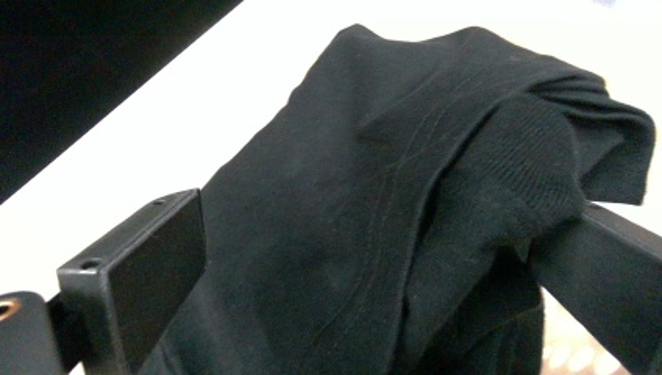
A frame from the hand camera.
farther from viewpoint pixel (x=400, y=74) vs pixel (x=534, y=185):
pixel (x=400, y=74)
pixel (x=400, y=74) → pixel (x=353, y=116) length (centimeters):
2.8
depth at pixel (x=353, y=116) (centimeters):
16.1
